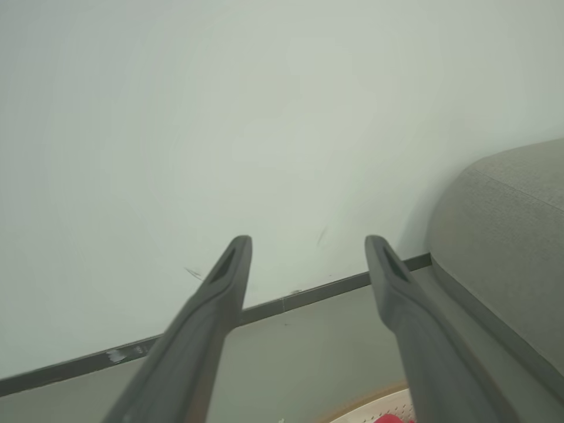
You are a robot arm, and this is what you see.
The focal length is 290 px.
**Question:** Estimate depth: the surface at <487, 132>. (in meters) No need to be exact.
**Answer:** 0.57 meters

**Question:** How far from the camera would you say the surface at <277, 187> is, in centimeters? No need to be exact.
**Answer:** 51 centimeters

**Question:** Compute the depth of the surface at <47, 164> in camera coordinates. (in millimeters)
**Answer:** 403 millimeters

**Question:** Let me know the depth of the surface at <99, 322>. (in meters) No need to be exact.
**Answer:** 0.56 meters

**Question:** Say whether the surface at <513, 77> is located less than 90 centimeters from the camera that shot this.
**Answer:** yep

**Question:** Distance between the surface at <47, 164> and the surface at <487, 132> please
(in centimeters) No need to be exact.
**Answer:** 78 centimeters

